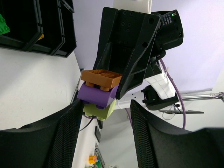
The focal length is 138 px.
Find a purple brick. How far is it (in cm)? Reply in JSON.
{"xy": [95, 95], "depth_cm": 12.7}
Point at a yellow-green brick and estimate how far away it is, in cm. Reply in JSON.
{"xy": [98, 110], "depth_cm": 14.1}
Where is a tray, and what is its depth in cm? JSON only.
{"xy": [52, 31], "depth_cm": 43.3}
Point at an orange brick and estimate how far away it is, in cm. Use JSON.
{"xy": [100, 78], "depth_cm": 12.6}
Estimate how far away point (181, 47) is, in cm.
75.6
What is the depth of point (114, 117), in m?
1.32
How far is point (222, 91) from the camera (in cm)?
101.5
